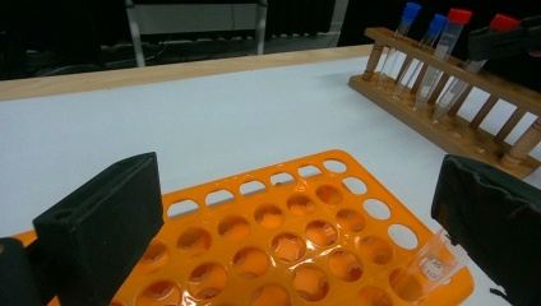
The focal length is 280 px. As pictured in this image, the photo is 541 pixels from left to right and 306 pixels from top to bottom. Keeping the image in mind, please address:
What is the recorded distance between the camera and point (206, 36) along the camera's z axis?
213.5 centimetres

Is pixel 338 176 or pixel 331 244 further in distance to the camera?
pixel 338 176

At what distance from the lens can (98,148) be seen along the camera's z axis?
262mm

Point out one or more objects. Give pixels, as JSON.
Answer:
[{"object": "clear uncapped tube", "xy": [438, 262]}]

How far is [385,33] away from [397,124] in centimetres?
12.0

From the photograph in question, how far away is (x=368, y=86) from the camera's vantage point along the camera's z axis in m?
0.398

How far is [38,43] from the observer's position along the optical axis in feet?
5.024

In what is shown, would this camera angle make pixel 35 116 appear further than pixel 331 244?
Yes

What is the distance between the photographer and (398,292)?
0.138 metres

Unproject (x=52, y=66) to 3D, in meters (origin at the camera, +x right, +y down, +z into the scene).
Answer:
(-1.268, -0.506, 1.600)

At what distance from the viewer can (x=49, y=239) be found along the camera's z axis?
0.175 feet

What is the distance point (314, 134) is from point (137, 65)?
176.9 centimetres

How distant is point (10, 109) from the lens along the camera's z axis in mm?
291

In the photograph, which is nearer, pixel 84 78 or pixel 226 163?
pixel 226 163

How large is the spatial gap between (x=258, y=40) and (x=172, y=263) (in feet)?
6.078

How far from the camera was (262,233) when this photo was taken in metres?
0.155

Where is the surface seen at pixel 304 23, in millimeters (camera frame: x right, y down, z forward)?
(298, -1155, 2450)

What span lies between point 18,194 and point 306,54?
1.646 ft
